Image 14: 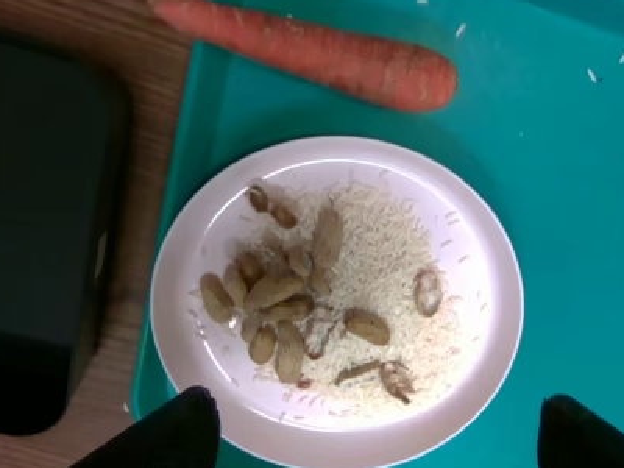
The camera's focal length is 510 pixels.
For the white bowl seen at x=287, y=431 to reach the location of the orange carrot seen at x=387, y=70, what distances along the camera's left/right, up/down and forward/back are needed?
Right 2.2 inches / up 7.1 inches / back 2.9 inches
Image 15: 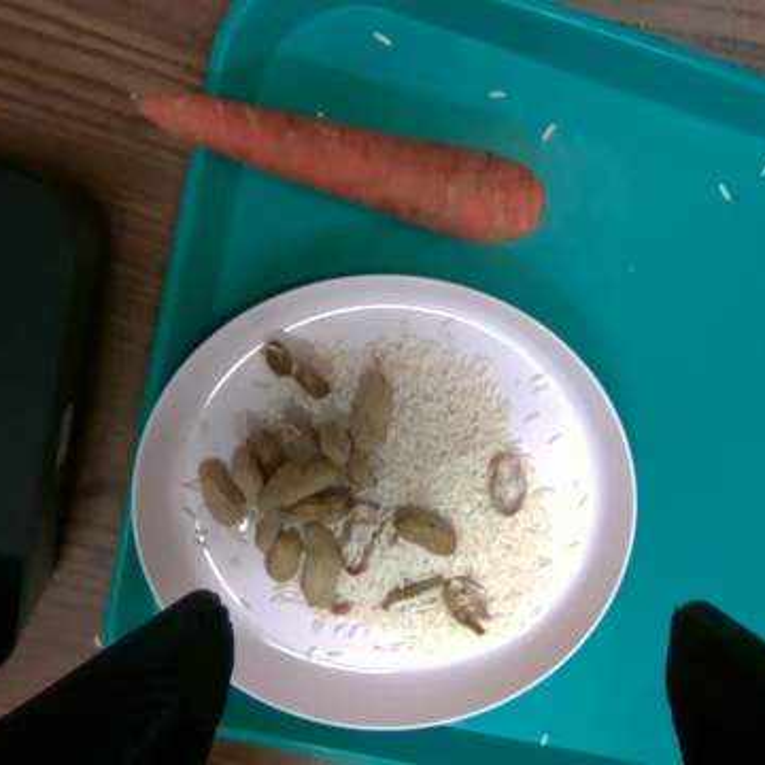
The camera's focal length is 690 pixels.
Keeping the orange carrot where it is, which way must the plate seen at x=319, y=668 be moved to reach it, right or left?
Right
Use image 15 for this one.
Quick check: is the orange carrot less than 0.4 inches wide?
No
